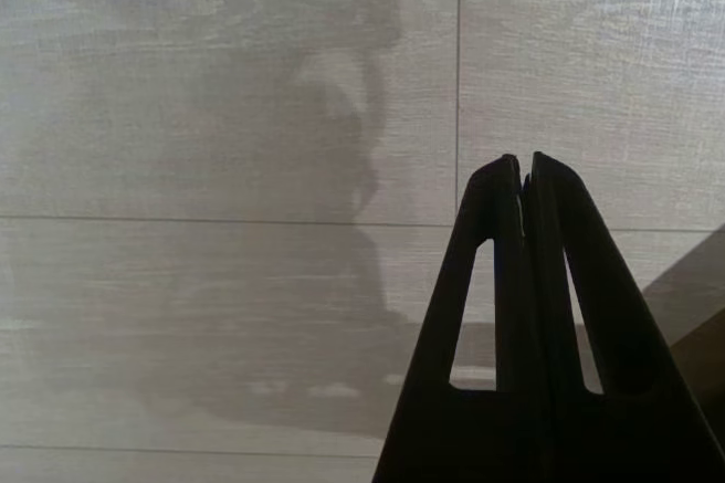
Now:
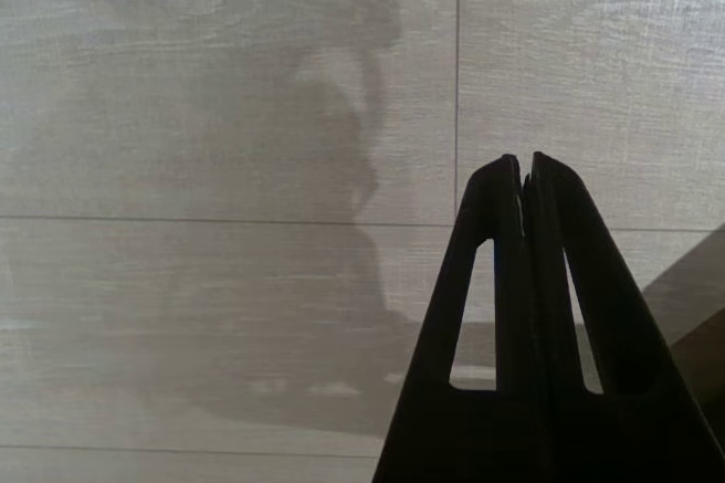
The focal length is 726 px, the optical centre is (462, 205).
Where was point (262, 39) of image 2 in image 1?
[263, 39]
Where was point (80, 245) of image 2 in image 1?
[81, 246]
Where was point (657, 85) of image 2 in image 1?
[657, 86]
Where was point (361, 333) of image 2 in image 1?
[362, 333]
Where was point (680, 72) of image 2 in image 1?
[680, 72]
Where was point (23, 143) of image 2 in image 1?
[25, 143]
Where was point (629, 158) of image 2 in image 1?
[629, 159]
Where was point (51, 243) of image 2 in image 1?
[52, 243]
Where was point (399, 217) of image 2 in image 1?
[400, 217]
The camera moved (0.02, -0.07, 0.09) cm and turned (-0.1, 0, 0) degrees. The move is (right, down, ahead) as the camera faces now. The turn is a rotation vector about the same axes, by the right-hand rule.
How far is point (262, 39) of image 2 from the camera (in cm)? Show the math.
Same point in image 1: (263, 39)
Lens distortion: small
Corrected for the turn = (263, 39) rotated by (0.1, 0, 0) degrees = (263, 38)
Parallax in x = 263 - 262 = 1 px, too small to triangulate
Depth ≈ 42.4 cm
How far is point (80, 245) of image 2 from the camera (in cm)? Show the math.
Same point in image 1: (81, 246)
Lens distortion: small
Corrected for the turn = (81, 246) rotated by (0.1, 0, 0) degrees = (81, 245)
Parallax in x = 81 - 80 = 1 px, too small to triangulate
Depth ≈ 48.4 cm
